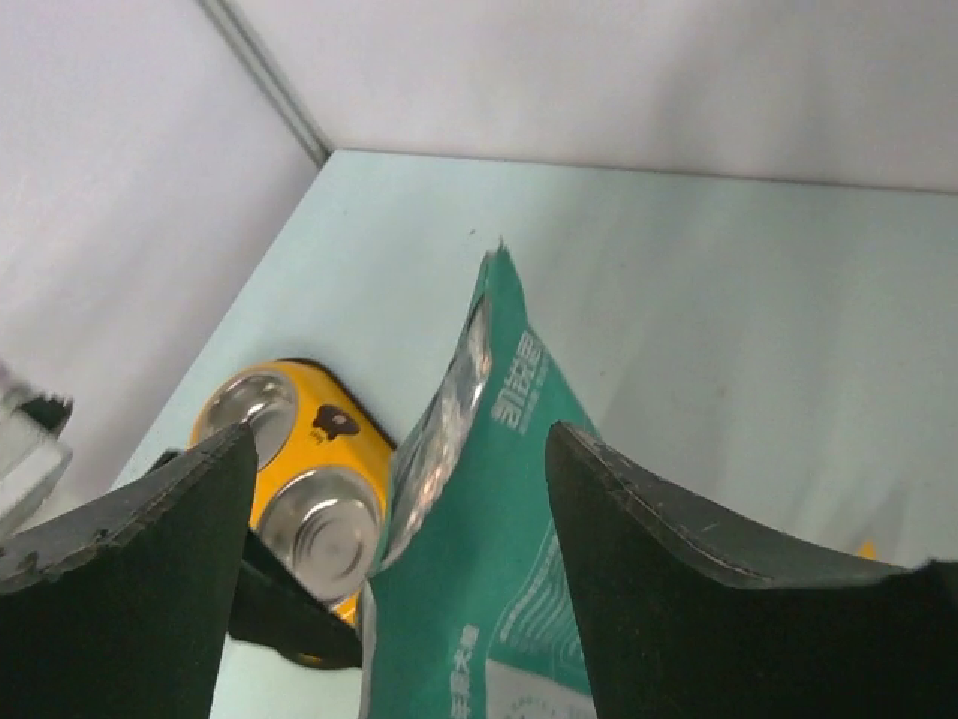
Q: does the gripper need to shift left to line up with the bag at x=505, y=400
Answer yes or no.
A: No
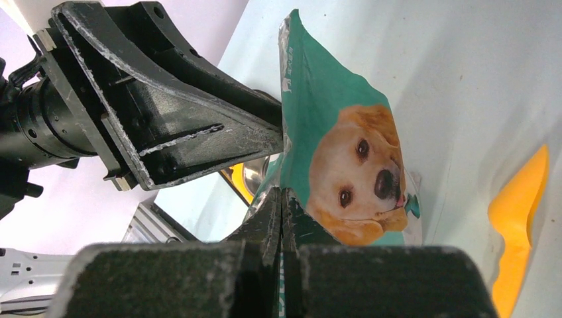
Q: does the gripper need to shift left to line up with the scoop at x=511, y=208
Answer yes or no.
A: No
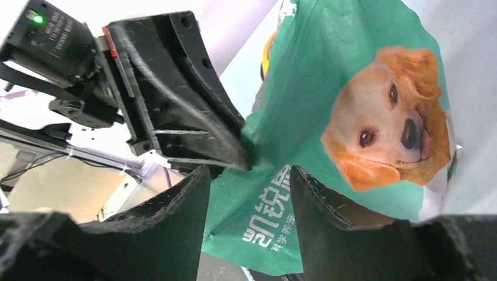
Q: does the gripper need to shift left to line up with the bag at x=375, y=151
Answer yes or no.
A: No
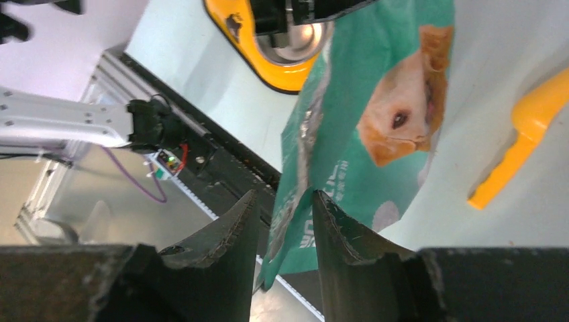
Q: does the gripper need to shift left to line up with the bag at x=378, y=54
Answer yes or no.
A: No
